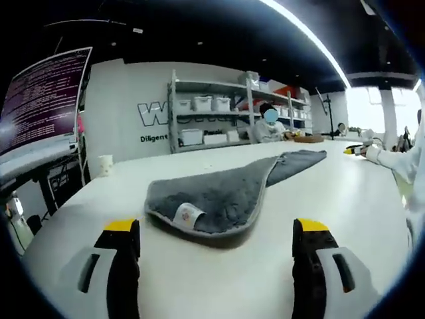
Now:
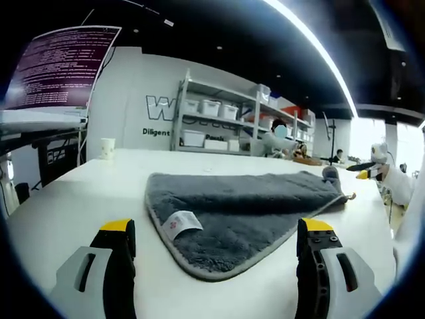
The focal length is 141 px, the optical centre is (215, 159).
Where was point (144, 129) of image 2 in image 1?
[142, 138]
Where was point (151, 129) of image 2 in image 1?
[148, 136]
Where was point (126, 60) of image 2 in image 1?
[110, 74]
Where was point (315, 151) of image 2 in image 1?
[315, 127]
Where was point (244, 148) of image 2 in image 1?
[244, 137]
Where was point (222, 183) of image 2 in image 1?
[222, 177]
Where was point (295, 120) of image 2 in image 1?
[289, 100]
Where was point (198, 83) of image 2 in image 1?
[186, 81]
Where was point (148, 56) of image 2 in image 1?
[131, 65]
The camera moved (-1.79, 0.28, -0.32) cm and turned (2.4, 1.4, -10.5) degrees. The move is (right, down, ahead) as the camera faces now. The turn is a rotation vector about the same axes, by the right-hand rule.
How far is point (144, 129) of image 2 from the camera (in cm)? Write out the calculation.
Match in image 1: (142, 138)
Lens distortion: too large to triangulate
Estimated depth ≈ 235.8 cm
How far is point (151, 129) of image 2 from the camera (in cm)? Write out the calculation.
Match in image 1: (148, 136)
Lens distortion: too large to triangulate
Estimated depth ≈ 241.9 cm
